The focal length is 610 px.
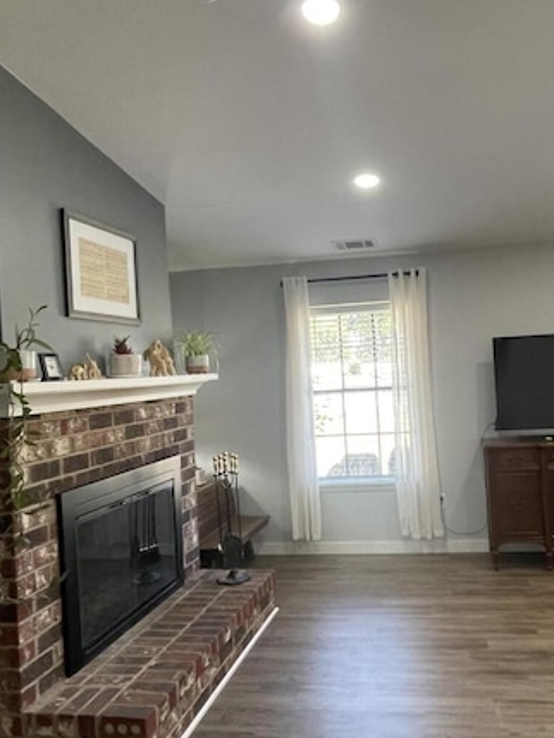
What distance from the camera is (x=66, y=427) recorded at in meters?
2.70

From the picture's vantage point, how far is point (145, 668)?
8.70 ft

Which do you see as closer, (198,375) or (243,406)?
(198,375)

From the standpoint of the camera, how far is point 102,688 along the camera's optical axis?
2520mm

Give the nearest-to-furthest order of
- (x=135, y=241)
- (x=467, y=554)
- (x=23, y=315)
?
(x=23, y=315) < (x=135, y=241) < (x=467, y=554)

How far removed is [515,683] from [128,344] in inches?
93.9

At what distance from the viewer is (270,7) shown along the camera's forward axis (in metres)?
2.24

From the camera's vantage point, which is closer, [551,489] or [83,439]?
[83,439]

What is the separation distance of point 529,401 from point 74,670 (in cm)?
327

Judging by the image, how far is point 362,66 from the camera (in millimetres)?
2549

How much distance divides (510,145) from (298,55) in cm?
131

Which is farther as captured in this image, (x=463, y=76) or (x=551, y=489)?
(x=551, y=489)

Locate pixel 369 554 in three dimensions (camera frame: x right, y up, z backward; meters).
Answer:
(0.76, -1.47, -4.85)

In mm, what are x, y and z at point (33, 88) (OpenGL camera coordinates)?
(-966, 1149, -2629)

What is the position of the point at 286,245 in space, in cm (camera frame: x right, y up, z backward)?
(10, 93, -458)

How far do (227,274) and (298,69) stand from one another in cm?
268

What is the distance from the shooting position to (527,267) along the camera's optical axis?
178 inches

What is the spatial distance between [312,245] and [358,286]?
0.55 meters

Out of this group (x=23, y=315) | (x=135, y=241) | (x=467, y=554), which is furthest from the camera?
(x=467, y=554)

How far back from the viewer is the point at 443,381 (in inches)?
185

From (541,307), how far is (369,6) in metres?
2.97

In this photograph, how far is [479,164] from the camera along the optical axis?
3308mm

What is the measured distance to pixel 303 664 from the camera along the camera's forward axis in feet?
10.0
